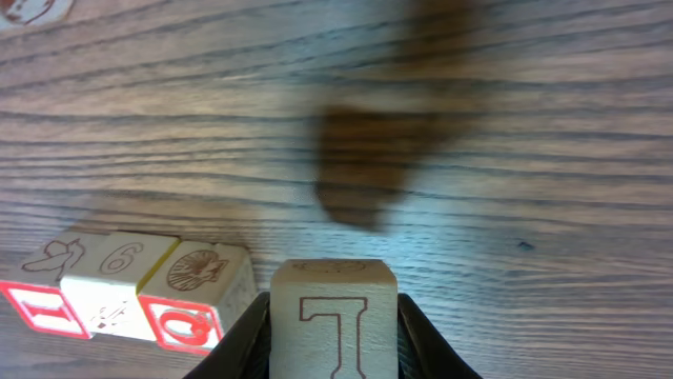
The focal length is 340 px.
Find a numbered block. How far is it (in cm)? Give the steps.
Pixel: (101, 284)
Opposite edges: (102, 332), (127, 233)
Size in pixels = √((127 - 102)² + (332 - 233)²) = 102 px
Real size ≈ 3.9 cm
Depth = focal length · real size / size in pixels = 340 · 3.9 / 102 = 13.0 cm
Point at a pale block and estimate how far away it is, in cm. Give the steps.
Pixel: (332, 294)
Opposite edges: (271, 319), (395, 319)
Size in pixels = 395 - 271 = 124 px
Real size ≈ 3.0 cm
Depth = focal length · real size / size in pixels = 340 · 3.0 / 124 = 8.2 cm
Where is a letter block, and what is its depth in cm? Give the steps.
Pixel: (32, 290)
Opposite edges: (42, 332), (55, 239)
Size in pixels = √((55 - 42)² + (332 - 239)²) = 94 px
Real size ≈ 3.8 cm
Depth = focal length · real size / size in pixels = 340 · 3.8 / 94 = 13.7 cm
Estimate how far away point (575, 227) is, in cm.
10.7
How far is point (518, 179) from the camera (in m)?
0.102
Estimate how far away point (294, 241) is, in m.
0.131
